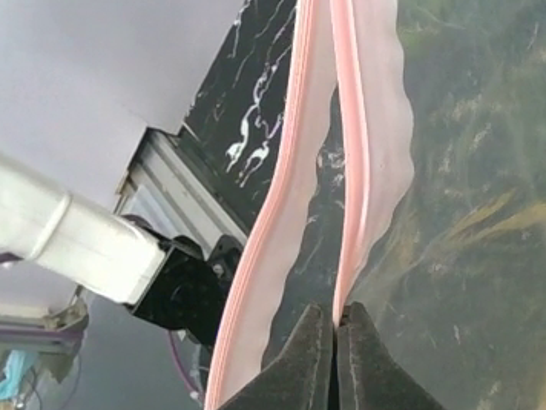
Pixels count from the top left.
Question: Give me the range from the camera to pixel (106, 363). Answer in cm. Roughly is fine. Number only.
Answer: 82

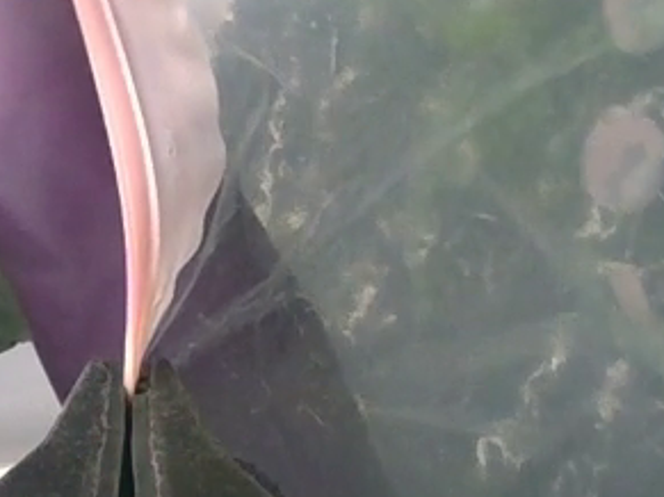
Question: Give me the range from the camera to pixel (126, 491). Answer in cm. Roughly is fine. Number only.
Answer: 10

